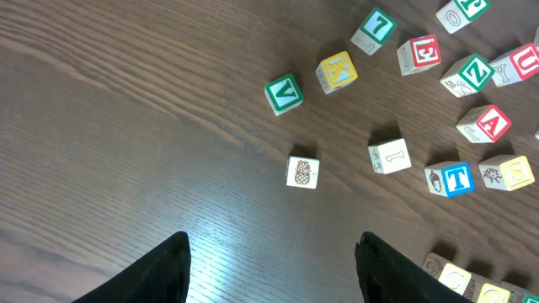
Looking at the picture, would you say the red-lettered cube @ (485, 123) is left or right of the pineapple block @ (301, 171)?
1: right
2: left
1: right

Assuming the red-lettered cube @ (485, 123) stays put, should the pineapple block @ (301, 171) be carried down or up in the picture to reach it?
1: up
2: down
1: up

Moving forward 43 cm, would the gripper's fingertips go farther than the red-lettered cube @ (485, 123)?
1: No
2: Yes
2: Yes

